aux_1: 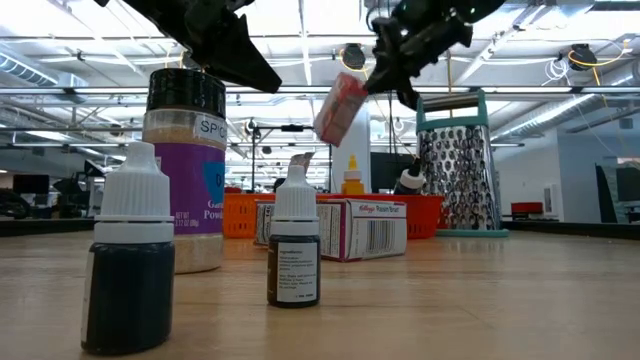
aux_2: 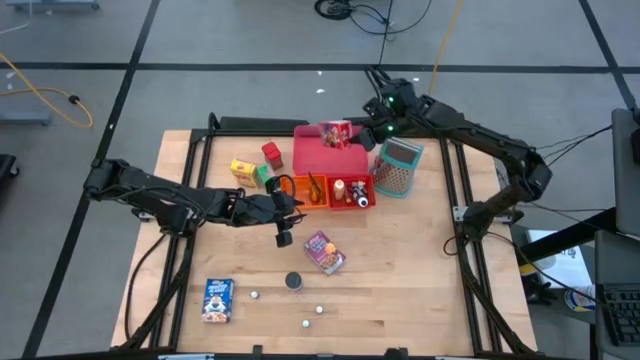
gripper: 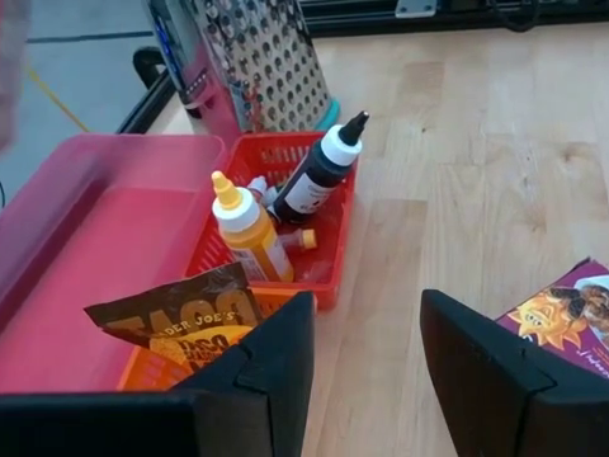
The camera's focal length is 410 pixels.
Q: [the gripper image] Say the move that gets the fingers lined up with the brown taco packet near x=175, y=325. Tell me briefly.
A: Adjust 9 cm left and 6 cm down.
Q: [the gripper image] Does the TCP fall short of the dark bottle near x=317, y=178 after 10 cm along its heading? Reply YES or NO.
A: YES
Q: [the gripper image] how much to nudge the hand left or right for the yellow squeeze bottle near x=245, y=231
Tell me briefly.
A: I'd say 6 cm left.
